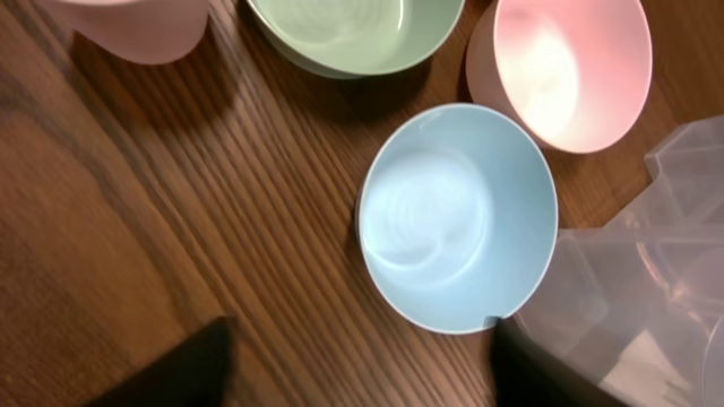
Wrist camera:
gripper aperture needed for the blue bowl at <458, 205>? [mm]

117

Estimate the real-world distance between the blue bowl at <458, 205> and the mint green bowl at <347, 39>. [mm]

122

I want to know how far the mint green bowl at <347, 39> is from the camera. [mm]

216

